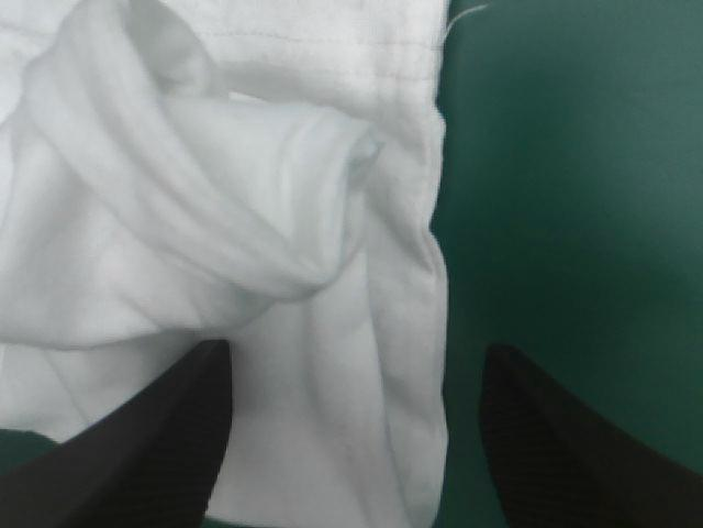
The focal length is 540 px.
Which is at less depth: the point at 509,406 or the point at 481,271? point at 509,406
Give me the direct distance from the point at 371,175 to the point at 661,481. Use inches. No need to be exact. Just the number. 3
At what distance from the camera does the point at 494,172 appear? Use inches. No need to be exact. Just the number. 5
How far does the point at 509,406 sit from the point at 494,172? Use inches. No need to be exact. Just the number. 2
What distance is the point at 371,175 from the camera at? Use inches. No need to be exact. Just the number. 5
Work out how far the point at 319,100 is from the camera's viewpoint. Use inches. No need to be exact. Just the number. 5
